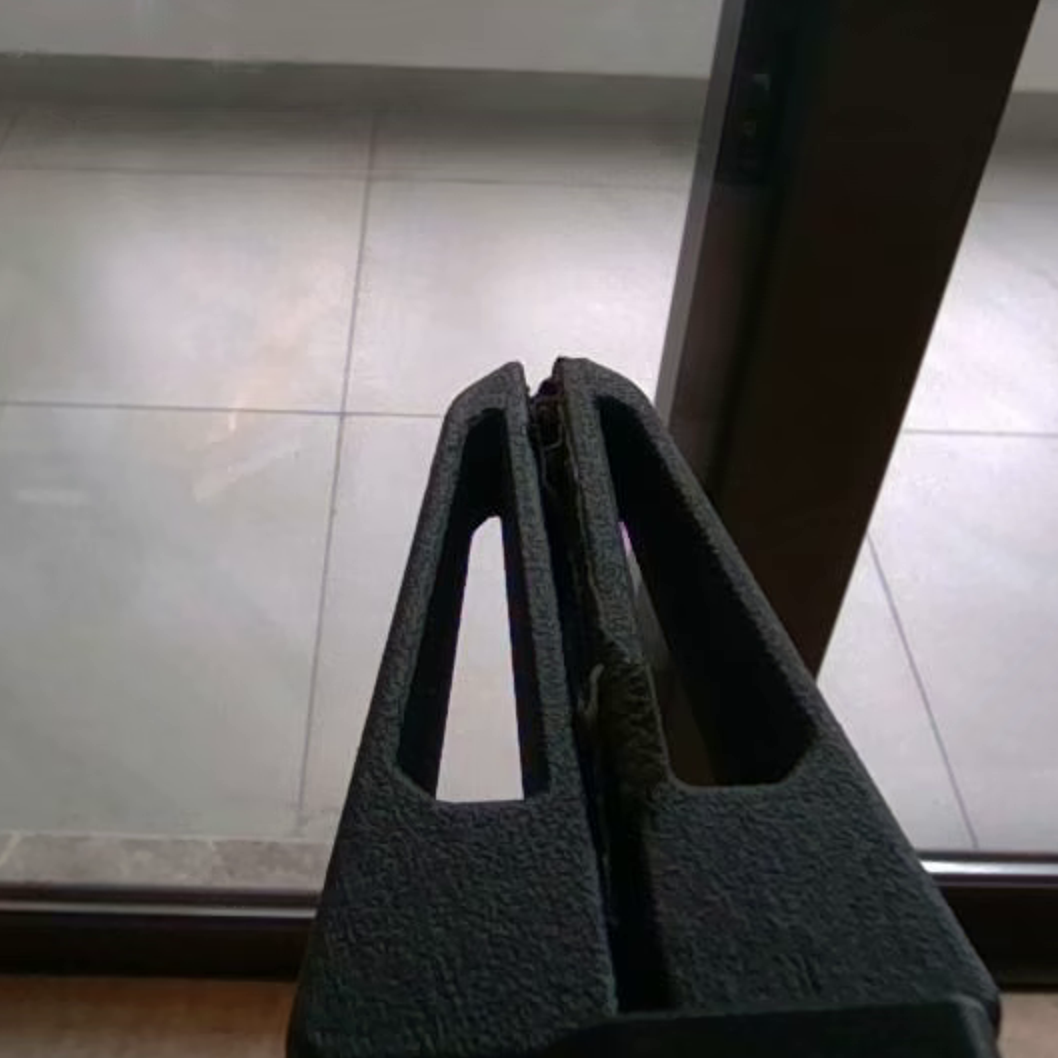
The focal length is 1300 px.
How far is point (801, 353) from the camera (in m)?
0.625
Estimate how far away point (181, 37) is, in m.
2.164
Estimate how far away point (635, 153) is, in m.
2.085
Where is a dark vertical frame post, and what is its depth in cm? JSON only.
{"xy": [877, 25], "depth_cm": 51.9}
